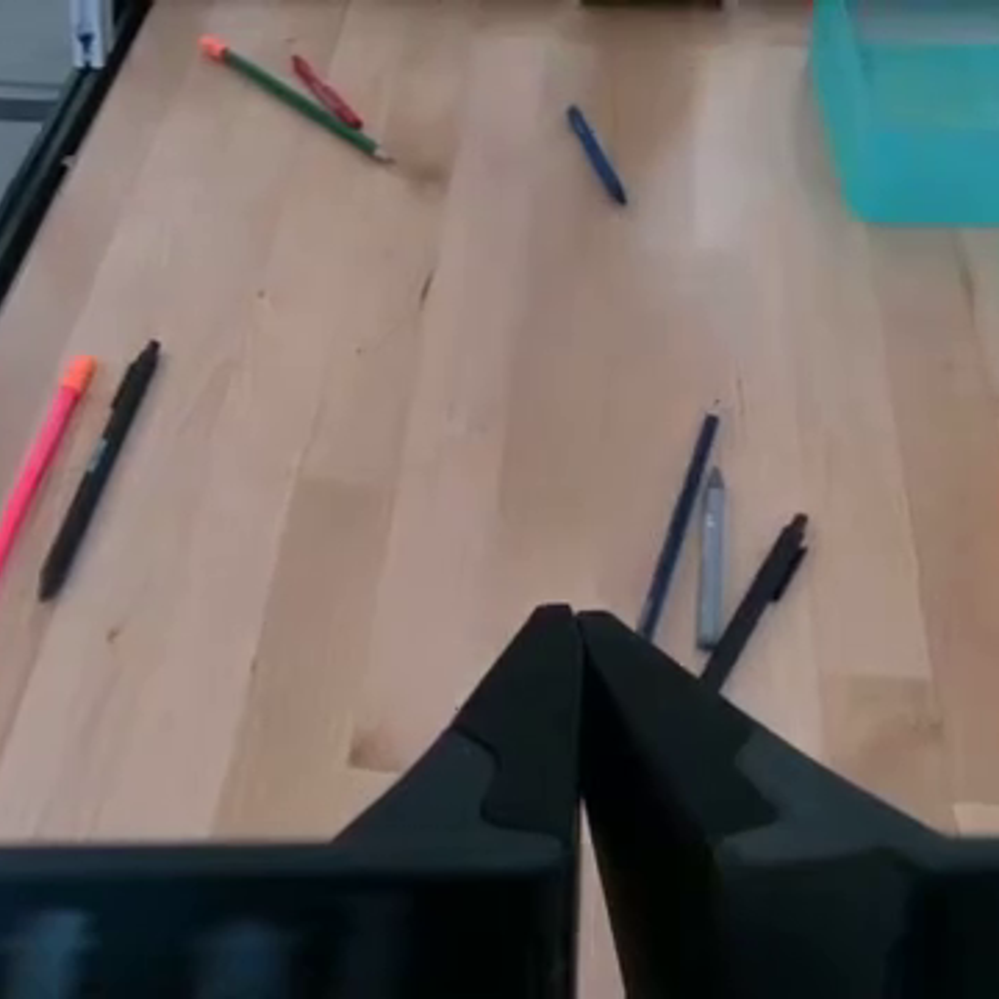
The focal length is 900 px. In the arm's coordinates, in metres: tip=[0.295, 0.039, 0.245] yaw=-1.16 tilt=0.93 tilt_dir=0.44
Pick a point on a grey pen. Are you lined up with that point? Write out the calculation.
Grey pen: pixel (709, 628)
Spot straight below the gripper: (555, 934)
Error right in the image ≈ 0.067 m
Error up in the image ≈ 0.117 m
Image right, in the arm's axes = (cos(yaw), sin(yaw)) = (cos(-1.16), sin(-1.16)) = (0.399, -0.917)
Image up, in the arm's axes = (-sin(yaw), cos(yaw)) = (0.917, 0.399)
Move = error right · image right + error up · image up = 0.067 · (0.399, -0.917) + 0.117 · (0.917, 0.399) = (0.134, -0.015) m
New position = tip + move = (0.295, 0.039) + (0.134, -0.015) = (0.429, 0.024) m
Distance to move = √(0.134² + (-0.015)²) = 0.135 m
Lined up (within 0.02 m)? 0.135 ≥ 0.02, so no
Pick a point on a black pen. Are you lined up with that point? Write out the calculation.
Black pen: pixel (142, 370)
Spot straight below the gripper: (555, 934)
Error right in the image ≈ -0.203 m
Error up in the image ≈ 0.258 m
Image right, in the arm's axes = (cos(yaw), sin(yaw)) = (cos(-1.16), sin(-1.16)) = (0.399, -0.917)
Image up, in the arm's axes = (-sin(yaw), cos(yaw)) = (0.917, 0.399)
Move = error right · image right + error up · image up = -0.203 · (0.399, -0.917) + 0.258 · (0.917, 0.399) = (0.156, 0.289) m
New position = tip + move = (0.295, 0.039) + (0.156, 0.289) = (0.451, 0.328) m
Distance to move = √(0.156² + 0.289²) = 0.328 m
Lined up (within 0.02 m)? 0.328 ≥ 0.02, so no
